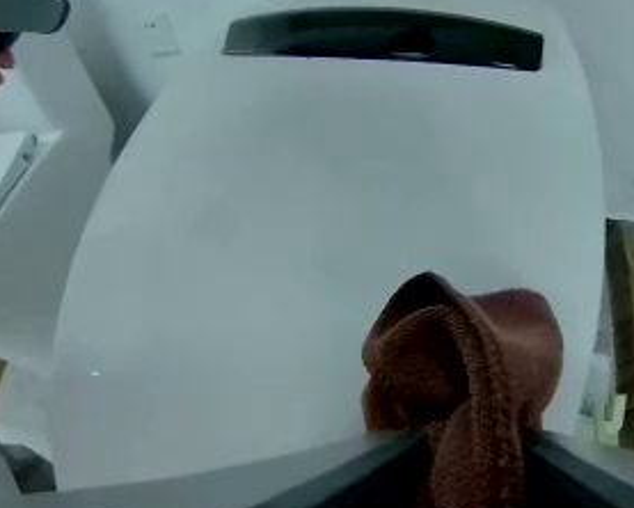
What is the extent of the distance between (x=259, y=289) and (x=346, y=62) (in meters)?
0.194

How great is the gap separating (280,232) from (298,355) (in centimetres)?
7.6

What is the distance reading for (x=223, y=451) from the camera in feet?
0.590

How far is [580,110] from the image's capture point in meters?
0.195

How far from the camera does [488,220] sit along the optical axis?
0.601 feet

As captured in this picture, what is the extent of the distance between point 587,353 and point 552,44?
262 mm

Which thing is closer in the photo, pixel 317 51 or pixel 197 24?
pixel 317 51

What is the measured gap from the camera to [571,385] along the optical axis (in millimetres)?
133

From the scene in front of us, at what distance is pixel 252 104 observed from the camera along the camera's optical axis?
11.28 inches

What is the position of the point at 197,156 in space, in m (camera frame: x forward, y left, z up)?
(0.279, 0.094, 0.072)

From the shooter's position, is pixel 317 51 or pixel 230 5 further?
pixel 230 5

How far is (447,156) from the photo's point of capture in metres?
0.210

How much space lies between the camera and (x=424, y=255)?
187 millimetres

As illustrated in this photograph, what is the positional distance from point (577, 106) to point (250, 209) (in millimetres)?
251

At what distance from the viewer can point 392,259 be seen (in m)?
0.192

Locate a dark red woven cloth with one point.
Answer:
(468, 337)

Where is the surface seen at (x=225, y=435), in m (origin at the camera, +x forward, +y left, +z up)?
(0.183, 0.053, -0.093)

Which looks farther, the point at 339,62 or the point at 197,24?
the point at 197,24
